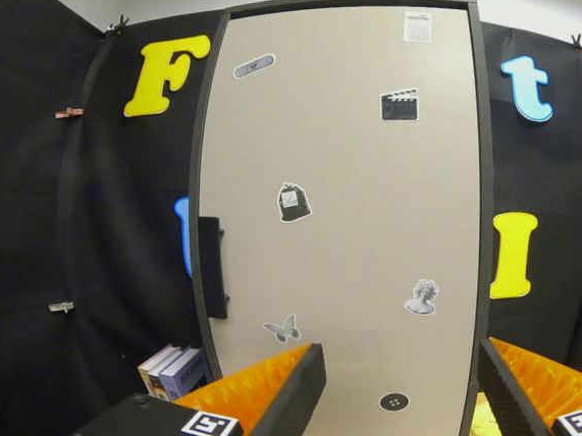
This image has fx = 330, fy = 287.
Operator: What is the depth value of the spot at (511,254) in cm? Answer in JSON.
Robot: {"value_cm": 84.4}
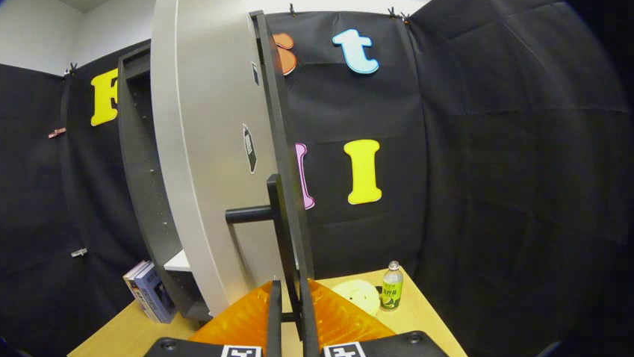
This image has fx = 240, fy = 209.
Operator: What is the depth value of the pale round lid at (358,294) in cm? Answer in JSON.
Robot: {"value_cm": 59.1}
